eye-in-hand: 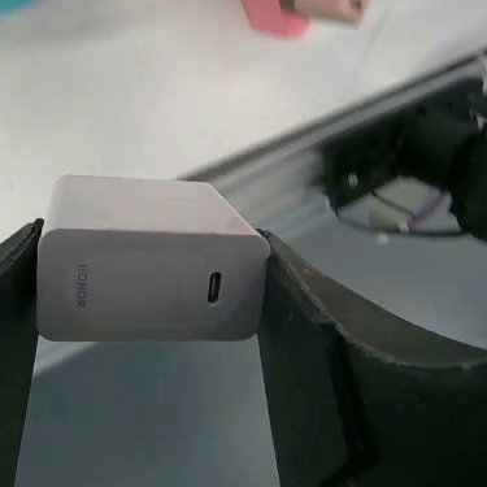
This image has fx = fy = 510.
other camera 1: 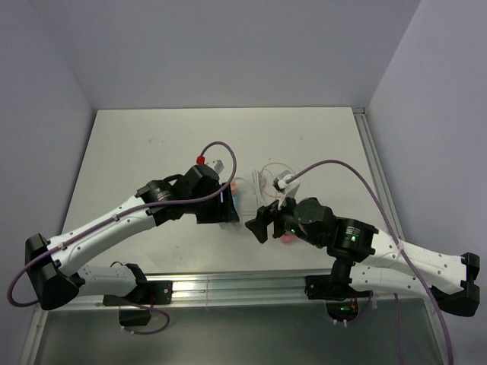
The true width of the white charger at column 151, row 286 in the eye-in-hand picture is 0.053 m.
